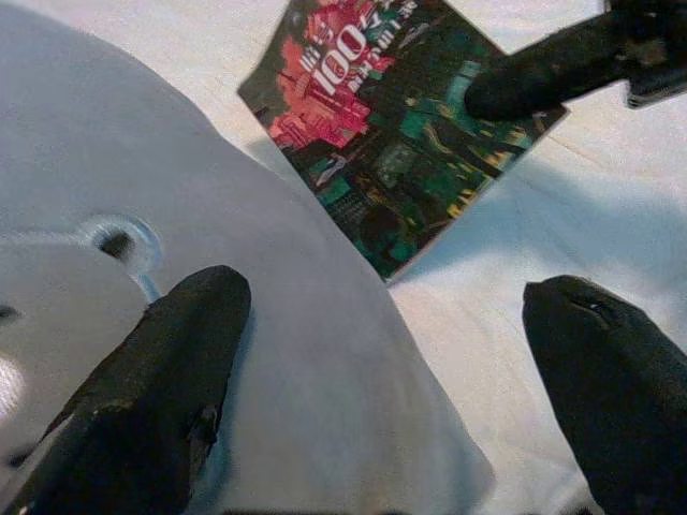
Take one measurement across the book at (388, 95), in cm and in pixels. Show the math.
Physical span ≈ 14.5 cm
Endpoints: (302, 178), (467, 20)
Span in pixels = √((467 - 302)² + (178 - 20)²) = 228 px
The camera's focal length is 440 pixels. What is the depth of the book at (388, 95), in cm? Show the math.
Distance from the camera = focal length × physical span / span in pixels = 440 × 14.5 / 228 = 28.0 cm
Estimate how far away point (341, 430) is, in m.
0.125
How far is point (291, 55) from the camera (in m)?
0.308
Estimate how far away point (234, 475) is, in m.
0.091
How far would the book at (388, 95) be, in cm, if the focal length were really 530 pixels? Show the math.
Distance from the camera = focal length × physical span / span in pixels = 530 × 14.5 / 228 = 33.7 cm
